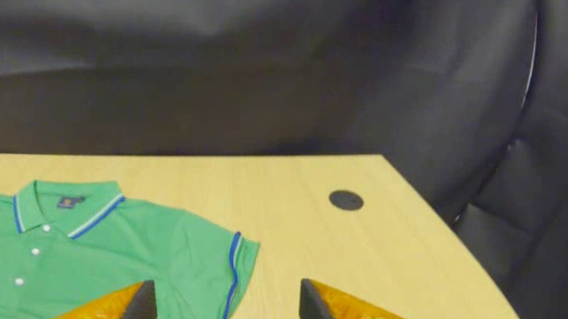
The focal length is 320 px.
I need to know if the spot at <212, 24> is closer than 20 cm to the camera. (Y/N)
N.
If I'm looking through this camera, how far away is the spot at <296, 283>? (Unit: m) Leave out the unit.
0.303
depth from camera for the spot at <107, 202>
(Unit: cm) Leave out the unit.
37.3
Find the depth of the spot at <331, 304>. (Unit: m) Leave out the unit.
0.120
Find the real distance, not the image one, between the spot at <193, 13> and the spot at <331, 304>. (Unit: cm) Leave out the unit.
45.4
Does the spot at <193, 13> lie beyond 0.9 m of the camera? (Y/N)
N.
